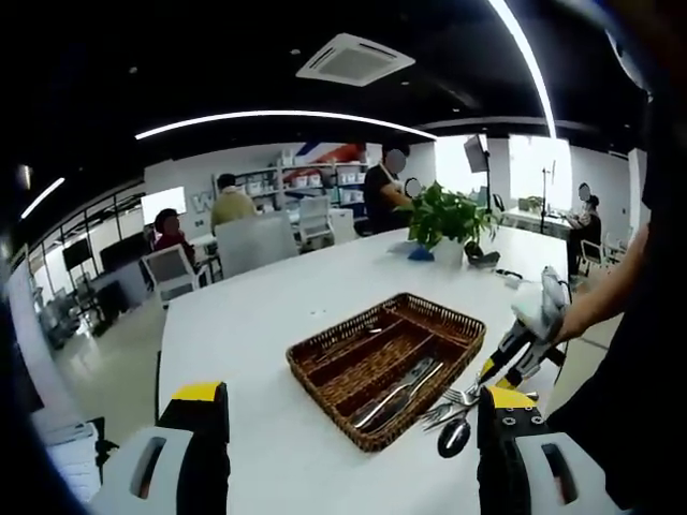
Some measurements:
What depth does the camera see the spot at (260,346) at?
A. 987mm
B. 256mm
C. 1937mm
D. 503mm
D
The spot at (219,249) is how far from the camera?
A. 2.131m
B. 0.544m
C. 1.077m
C
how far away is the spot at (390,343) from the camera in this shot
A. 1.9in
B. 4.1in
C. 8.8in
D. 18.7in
D
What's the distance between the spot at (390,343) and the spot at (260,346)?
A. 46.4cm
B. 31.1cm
B
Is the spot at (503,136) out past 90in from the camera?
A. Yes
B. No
A
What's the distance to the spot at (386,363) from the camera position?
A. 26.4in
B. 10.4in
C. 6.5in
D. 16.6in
D
